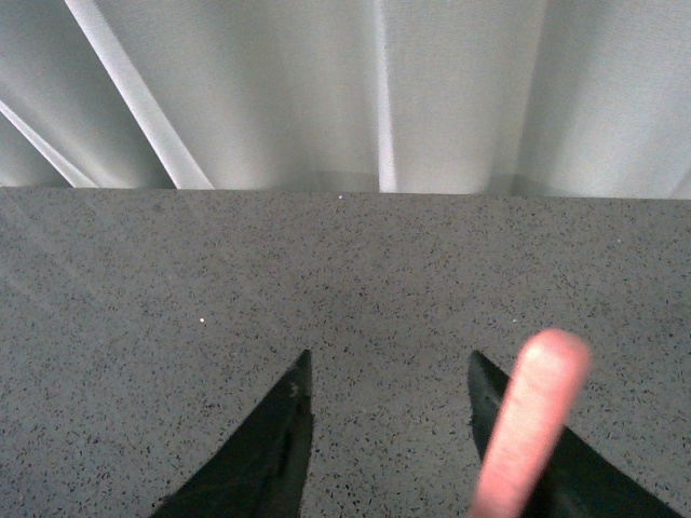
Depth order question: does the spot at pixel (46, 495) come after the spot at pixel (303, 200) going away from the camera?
No
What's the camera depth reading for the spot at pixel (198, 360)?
The camera sees the spot at pixel (198, 360) at a depth of 30.3 cm.
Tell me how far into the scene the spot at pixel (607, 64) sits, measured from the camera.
The spot at pixel (607, 64) sits 26.2 cm from the camera.
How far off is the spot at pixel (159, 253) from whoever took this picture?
Looking through the camera, the spot at pixel (159, 253) is about 37.0 cm away.
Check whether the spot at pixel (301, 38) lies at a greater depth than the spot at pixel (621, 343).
Yes
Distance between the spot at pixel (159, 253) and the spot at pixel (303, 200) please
Measured in 3D, the distance from the spot at pixel (159, 253) to the spot at pixel (303, 200) is 13.3 cm.
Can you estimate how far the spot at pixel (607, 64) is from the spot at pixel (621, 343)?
The Euclidean distance from the spot at pixel (621, 343) to the spot at pixel (607, 64) measures 17.3 cm.
